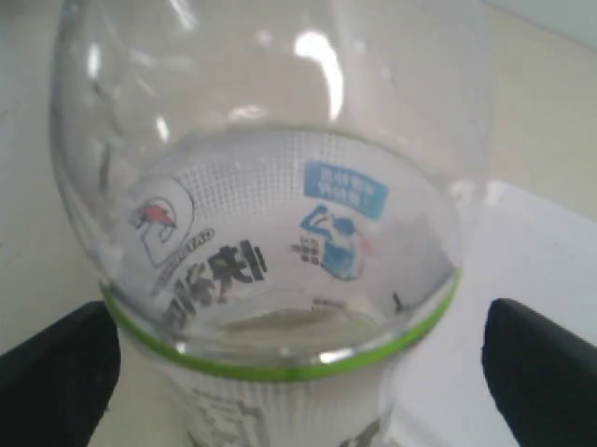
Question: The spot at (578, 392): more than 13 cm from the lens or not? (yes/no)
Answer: no

